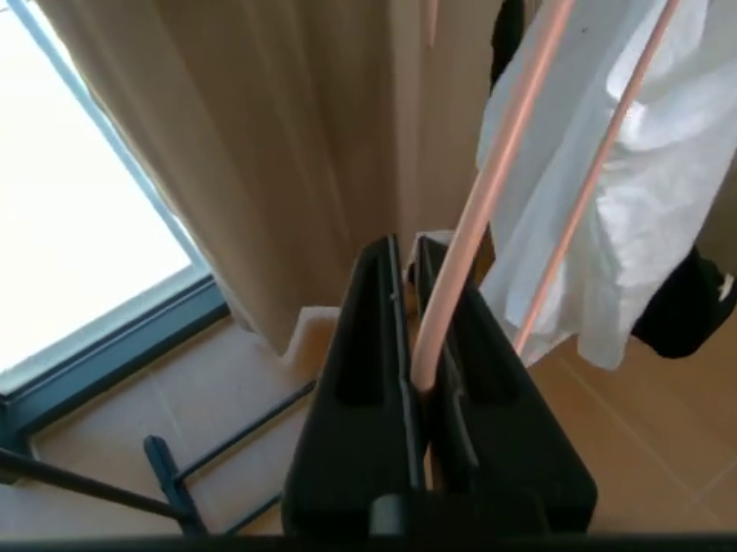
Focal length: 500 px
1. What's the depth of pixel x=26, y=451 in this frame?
114.9 cm
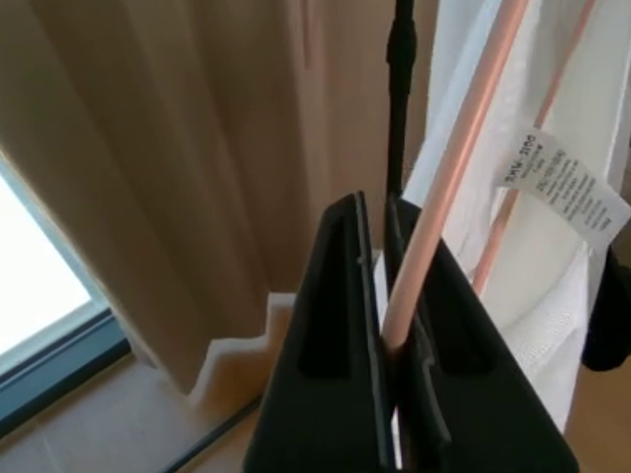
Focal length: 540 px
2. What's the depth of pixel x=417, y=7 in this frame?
87.7 cm
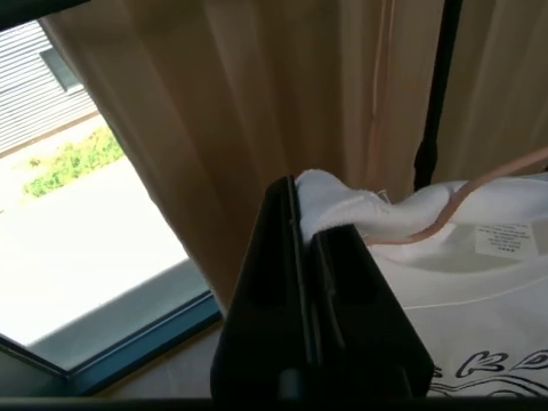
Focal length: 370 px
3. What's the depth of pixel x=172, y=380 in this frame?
122.9 cm
